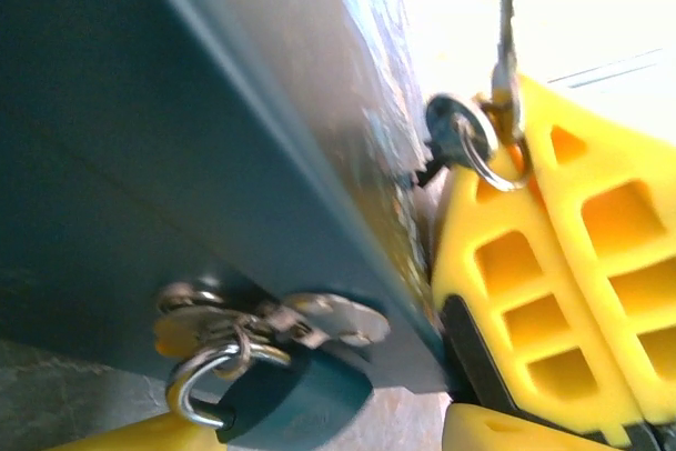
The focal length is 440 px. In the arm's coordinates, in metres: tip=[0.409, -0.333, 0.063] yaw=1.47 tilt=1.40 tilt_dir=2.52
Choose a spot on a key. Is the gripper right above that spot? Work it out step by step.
Key: pixel (454, 127)
Spot straight below the gripper: (334, 424)
Error right in the image ≈ -0.039 m, after correcting for the viewing angle (in raw pixels, the point is right of the landing spot)
Error up in the image ≈ 0.036 m
Image right, in the arm's axes = (cos(yaw), sin(yaw)) = (cos(1.47), sin(1.47)) = (0.101, 0.995)
Image up, in the arm's axes = (-sin(yaw), cos(yaw)) = (-0.995, 0.101)
Move = error right × image right + error up × image up = -0.039 × (0.101, 0.995) + 0.036 × (-0.995, 0.101) = (-0.040, -0.035) m
New position = tip + move = (0.409, -0.333) + (-0.040, -0.035) = (0.369, -0.368) m
Distance to move = √((-0.040)² + (-0.035)²) = 0.053 m
Lined up (within 0.02 m)? 0.053 ≥ 0.02, so no
